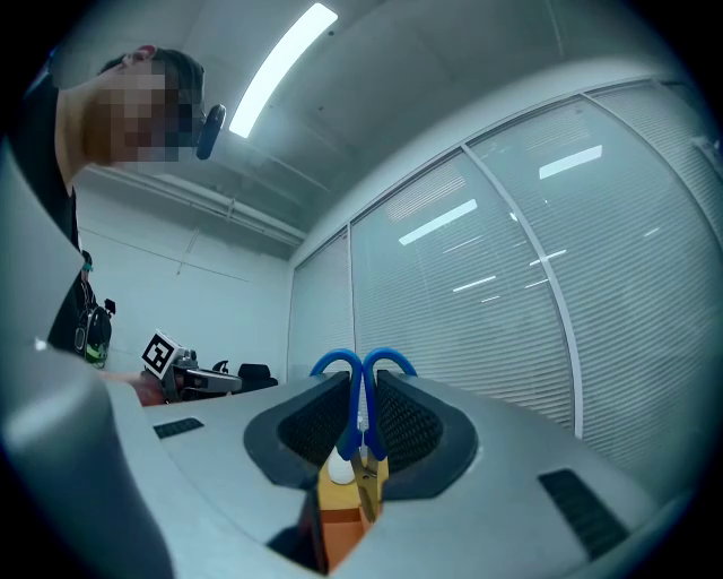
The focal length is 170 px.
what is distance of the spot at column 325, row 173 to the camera 2081 mm.
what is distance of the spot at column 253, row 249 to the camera 2059 mm.
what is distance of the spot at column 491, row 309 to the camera 619 mm.
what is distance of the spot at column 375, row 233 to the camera 1267 mm.
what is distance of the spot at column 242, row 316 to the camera 1707 mm.
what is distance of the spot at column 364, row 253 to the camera 1296 mm.
